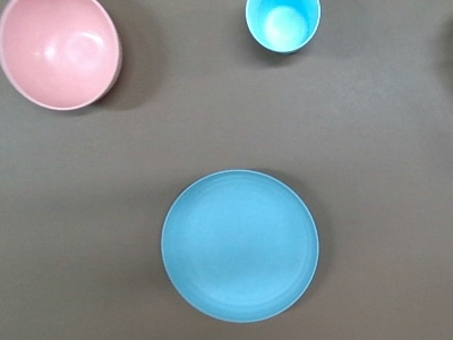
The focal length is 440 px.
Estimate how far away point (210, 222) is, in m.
0.562
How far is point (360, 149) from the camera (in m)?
0.541
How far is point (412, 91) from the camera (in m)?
0.525
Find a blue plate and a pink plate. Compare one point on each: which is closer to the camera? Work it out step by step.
Blue plate: pixel (240, 245), depth ≈ 56.8 cm
Pink plate: pixel (57, 41), depth ≈ 51.3 cm
Comparison: 51.3 < 56.8
Answer: pink plate
